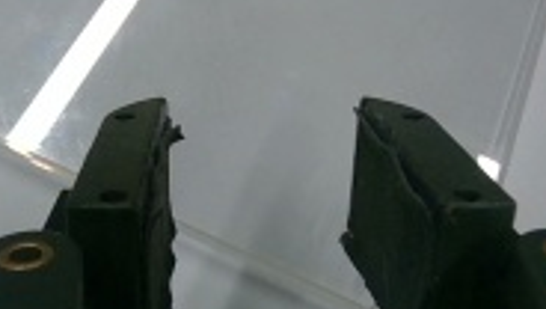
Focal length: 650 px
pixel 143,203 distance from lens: 0.08 meters.
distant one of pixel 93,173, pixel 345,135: Pixel 345,135.
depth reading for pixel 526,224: 0.15 meters.
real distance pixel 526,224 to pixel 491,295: 0.08 meters.
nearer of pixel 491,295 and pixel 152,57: Pixel 491,295.
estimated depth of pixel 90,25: 0.16 meters.
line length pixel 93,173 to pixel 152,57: 0.08 meters.
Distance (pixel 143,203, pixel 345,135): 0.08 meters.
